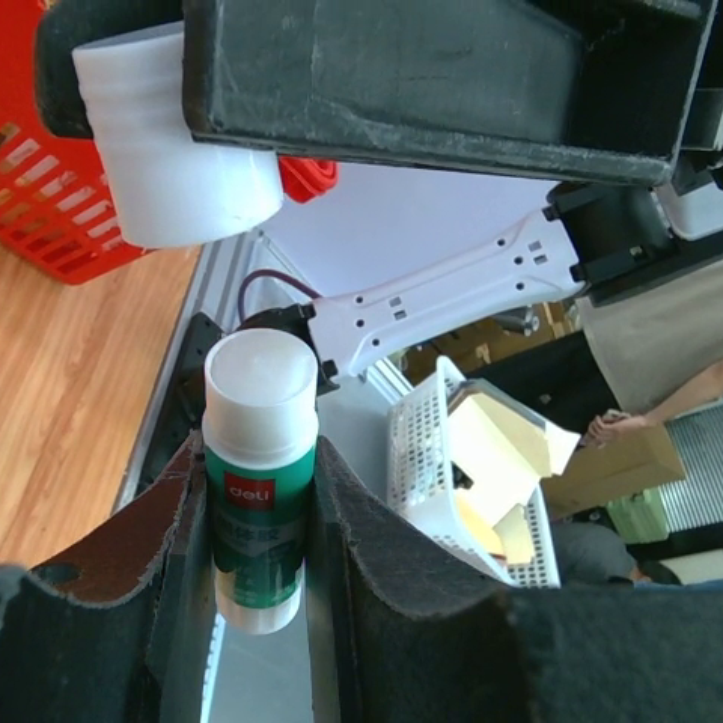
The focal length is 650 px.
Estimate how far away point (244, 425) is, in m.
0.097
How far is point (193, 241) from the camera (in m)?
0.073
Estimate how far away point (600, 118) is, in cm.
10.0
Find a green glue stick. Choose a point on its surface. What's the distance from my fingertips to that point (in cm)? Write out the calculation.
Where the fingertips would meet: pixel (260, 444), depth ≈ 14.9 cm
Green glue stick: pixel (261, 365), depth ≈ 10.0 cm
Forward = object depth - fingertip depth = 10.0 - 14.9 = -4.9 cm
Right of the fingertips ≈ 0.1 cm
Down from the fingertips ≈ -1.8 cm
Distance = √(forward² + right² + down²) = √((-4.9)² + 0.1² + (-1.8)²) = 5.2 cm
